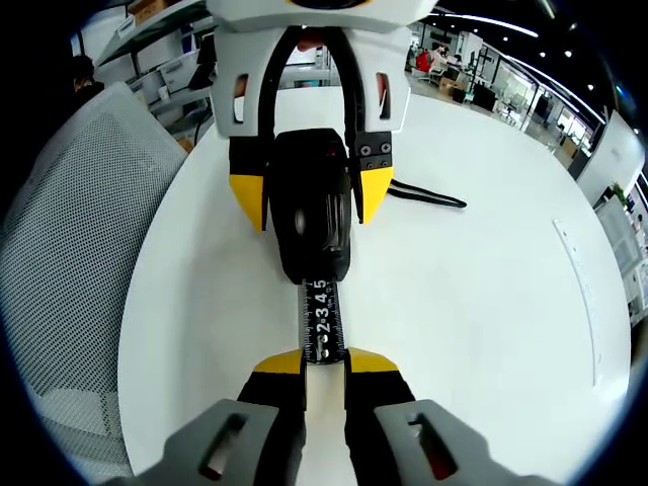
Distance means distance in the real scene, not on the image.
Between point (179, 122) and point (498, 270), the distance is 76.8 inches.
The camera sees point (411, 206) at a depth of 7.6 inches.
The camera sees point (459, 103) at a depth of 100.1 inches.
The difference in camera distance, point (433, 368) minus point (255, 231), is -2.3 inches.
